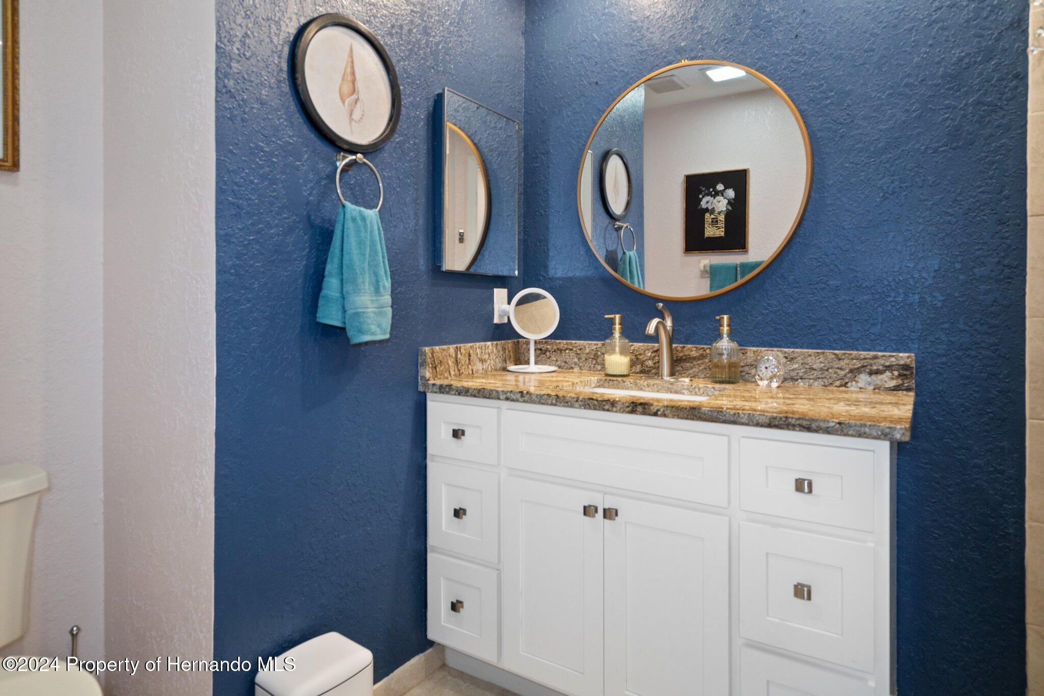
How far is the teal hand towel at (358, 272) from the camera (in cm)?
147.9
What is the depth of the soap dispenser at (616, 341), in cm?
193.2
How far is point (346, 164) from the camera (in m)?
1.455
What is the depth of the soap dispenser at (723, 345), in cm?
173.4
